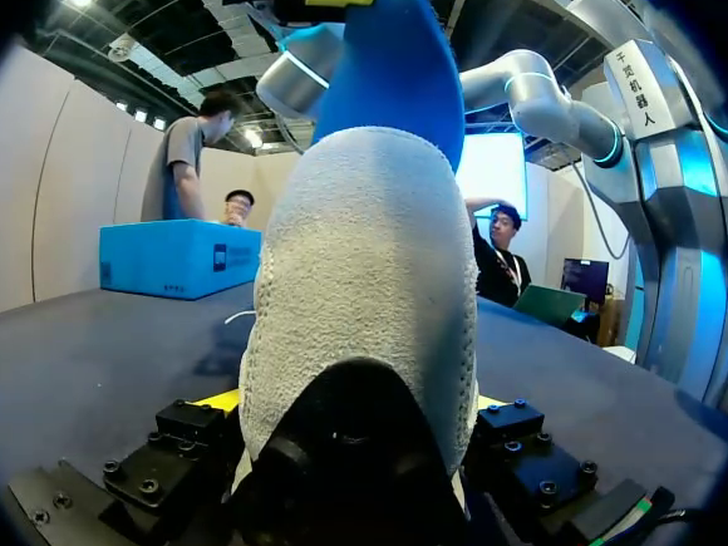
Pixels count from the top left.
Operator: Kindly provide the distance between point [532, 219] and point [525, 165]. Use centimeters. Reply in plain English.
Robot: I get 79 cm.
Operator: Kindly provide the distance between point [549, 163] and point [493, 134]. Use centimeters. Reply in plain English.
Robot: I get 222 cm.
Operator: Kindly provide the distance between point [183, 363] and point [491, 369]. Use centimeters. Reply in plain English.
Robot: I get 27 cm.
